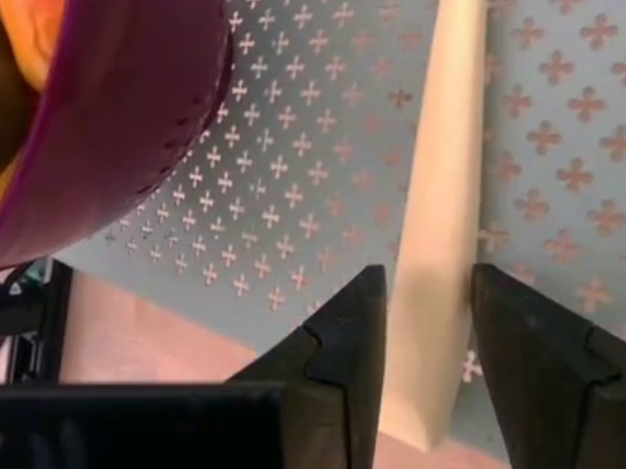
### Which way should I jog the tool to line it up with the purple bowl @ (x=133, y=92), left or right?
left

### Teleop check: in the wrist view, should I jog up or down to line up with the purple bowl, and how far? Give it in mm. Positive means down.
-40

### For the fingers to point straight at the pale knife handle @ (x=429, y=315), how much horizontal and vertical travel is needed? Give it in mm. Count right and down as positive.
1, 9

